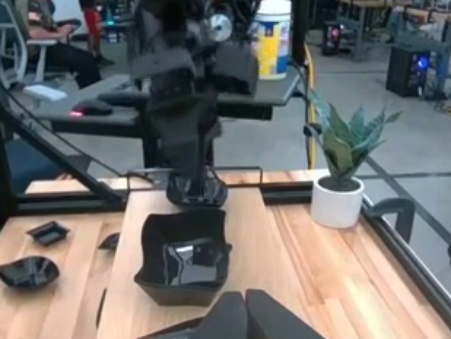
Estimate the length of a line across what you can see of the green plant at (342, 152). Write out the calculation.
Actual span ≈ 14.5 cm
Endpoints: (333, 190), (352, 115)
Apparent span = √((352 − 333)² + (190 − 115)²) = 77 px
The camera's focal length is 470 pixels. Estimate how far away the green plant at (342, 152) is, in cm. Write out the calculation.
Depth = focal length × actual span ÷ apparent span = 470 × 14.5 ÷ 77 = 88.5 cm
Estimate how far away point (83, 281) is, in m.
0.77
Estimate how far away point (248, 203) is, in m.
0.67
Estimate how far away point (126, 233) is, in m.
0.60
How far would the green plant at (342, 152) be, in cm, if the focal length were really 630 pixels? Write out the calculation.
Depth = focal length × actual span ÷ apparent span = 630 × 14.5 ÷ 77 = 118.6 cm
